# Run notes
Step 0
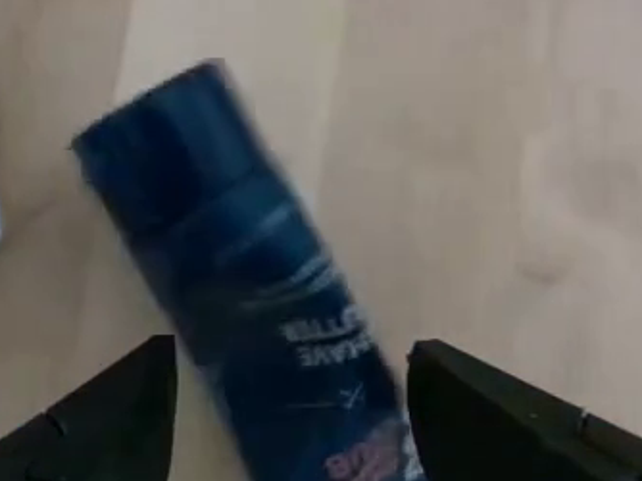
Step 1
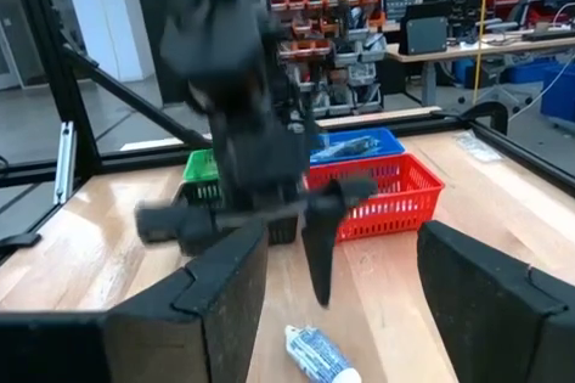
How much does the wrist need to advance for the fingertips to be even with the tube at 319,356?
12.4 centimetres
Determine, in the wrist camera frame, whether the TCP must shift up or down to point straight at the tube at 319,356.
down
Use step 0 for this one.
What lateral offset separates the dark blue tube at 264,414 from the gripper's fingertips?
left by 0.5 centimetres
